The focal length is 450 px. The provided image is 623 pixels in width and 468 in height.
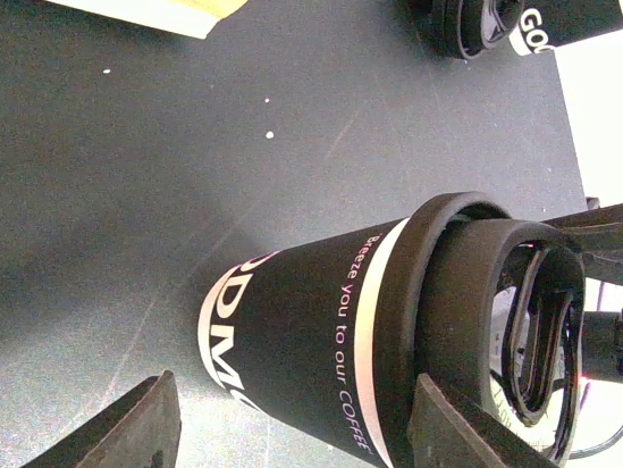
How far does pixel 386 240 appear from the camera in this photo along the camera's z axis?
0.383 feet

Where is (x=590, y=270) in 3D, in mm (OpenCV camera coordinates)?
(84, 11, 136)

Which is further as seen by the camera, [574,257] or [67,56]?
[67,56]

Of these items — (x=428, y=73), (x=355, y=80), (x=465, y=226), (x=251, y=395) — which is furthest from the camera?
(x=428, y=73)

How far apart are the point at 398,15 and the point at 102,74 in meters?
0.226

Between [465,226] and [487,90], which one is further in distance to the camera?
[487,90]

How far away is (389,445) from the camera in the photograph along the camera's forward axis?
103 millimetres

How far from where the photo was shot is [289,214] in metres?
0.224

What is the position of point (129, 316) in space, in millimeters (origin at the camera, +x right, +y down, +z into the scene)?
(-68, 31, 162)

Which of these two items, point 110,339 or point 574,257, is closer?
point 574,257

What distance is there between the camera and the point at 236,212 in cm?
20.1

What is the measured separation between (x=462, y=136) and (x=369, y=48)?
12.3cm

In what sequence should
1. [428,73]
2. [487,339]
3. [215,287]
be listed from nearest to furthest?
[487,339] < [215,287] < [428,73]

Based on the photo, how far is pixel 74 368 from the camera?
0.480ft

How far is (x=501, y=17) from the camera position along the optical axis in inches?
13.53

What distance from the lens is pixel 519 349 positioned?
12.3 cm

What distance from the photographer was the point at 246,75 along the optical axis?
0.213m

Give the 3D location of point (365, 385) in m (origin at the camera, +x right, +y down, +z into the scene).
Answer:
(0.013, 0.036, 0.105)

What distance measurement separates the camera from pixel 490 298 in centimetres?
9.8

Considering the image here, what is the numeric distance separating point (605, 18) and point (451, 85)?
0.569 ft

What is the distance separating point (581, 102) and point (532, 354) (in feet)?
1.936

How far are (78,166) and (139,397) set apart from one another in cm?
10.7

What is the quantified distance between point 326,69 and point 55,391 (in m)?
0.206
